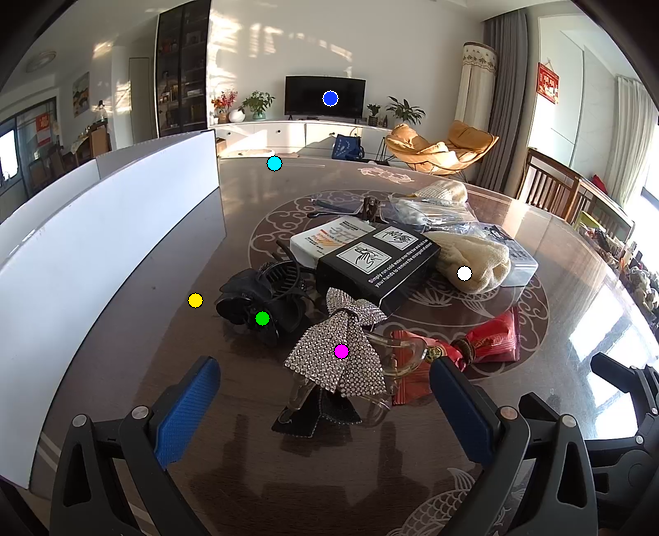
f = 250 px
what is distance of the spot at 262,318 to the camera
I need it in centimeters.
about 15.5 cm
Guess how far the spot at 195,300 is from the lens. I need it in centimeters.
about 19.1 cm
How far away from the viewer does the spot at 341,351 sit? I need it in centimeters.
about 10.1 cm
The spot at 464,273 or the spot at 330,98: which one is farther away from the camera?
the spot at 330,98
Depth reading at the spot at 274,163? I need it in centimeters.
about 49.9 cm
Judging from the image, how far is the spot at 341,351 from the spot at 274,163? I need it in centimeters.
about 50.7 cm
